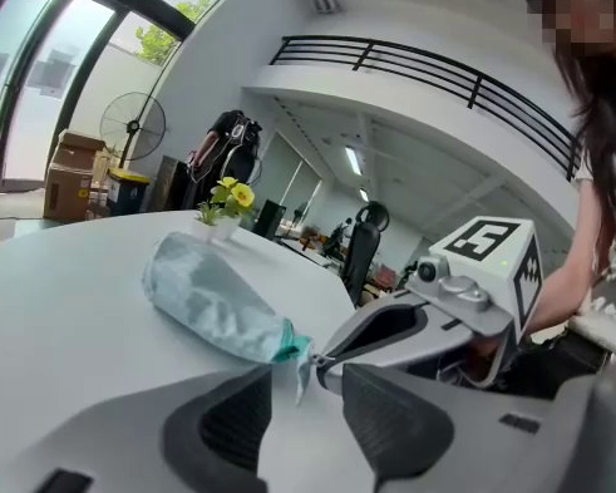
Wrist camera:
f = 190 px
Which has the larger distance to the camera, the pale blue-grey pouch near (211, 300) or the spot at pixel (185, 181)? Answer in JSON.
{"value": "spot at pixel (185, 181)"}
What is the depth value of the spot at pixel (435, 345) in cm? Answer in JSON.
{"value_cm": 9.6}
the depth at the spot at pixel (456, 243) in cm? Answer in JSON.
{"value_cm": 14.6}
Say which is nearer to the lens: the spot at pixel (275, 291) or the spot at pixel (148, 146). Answer in JSON.
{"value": "spot at pixel (275, 291)"}
distance camera the spot at pixel (459, 261)
Report lengths in cm. Answer in JSON.
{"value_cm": 12.6}
What distance separates the spot at pixel (468, 297) from the camera in cm? Answer in JSON.
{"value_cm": 10.8}
Now find how far the pale blue-grey pouch near (211, 300) is from the spot at pixel (148, 146). Report lengths in cm. Answer in JSON.
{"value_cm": 292.7}
